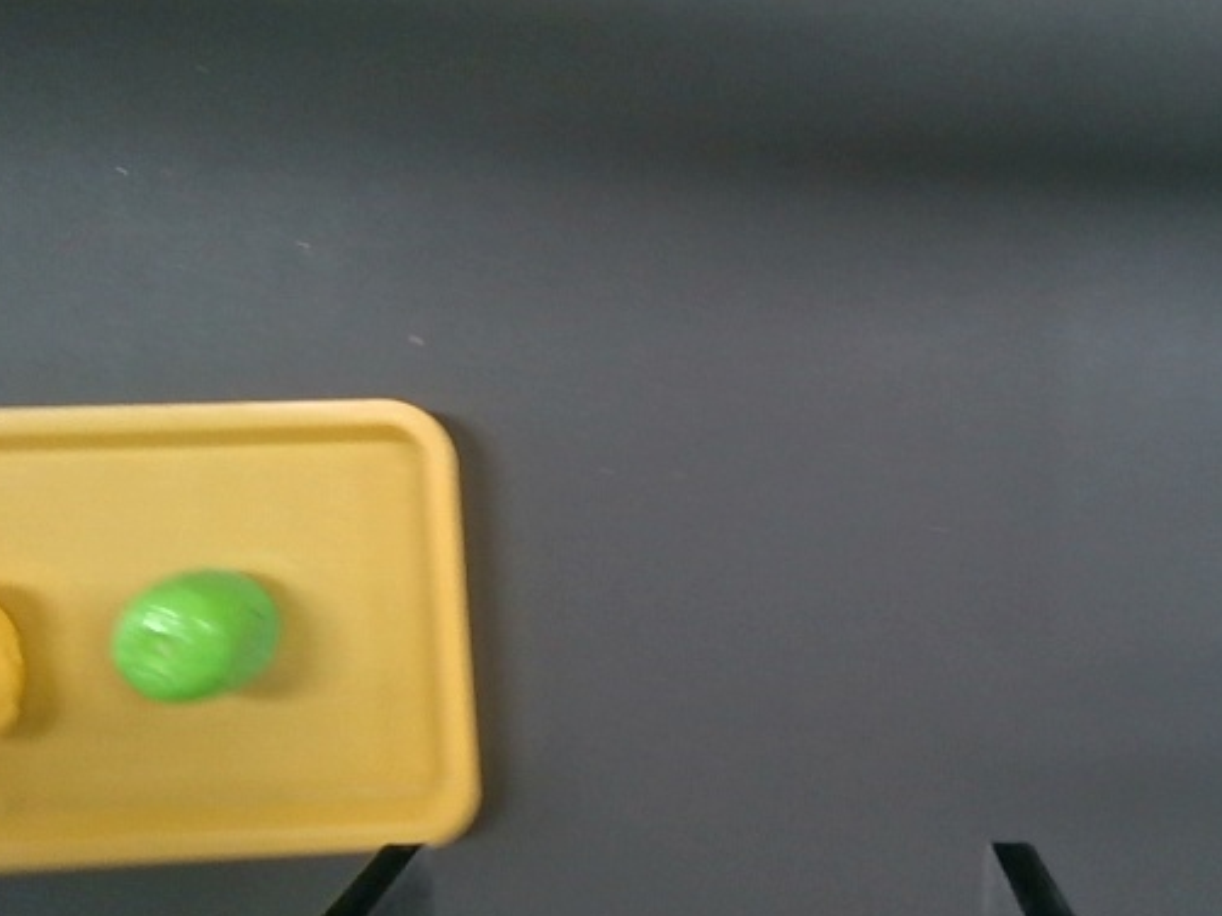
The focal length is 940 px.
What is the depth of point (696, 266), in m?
0.56
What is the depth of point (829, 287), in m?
0.57
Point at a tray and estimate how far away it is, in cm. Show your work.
Location: (326, 499)
Edge pixels: (213, 406), (225, 855)
Apparent size = √((225 − 213)² + (855 − 406)²) = 449 px
True size ≈ 26.8 cm
Distance = focal length × true size ÷ apparent size = 940 × 26.8 ÷ 449 = 56.1 cm
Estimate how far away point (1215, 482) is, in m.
0.60
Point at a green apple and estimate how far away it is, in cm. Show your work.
Location: (197, 632)
Edge pixels: (175, 576), (215, 696)
Apparent size = √((215 − 175)² + (696 − 576)²) = 126 px
True size ≈ 7.1 cm
Distance = focal length × true size ÷ apparent size = 940 × 7.1 ÷ 126 = 53.0 cm
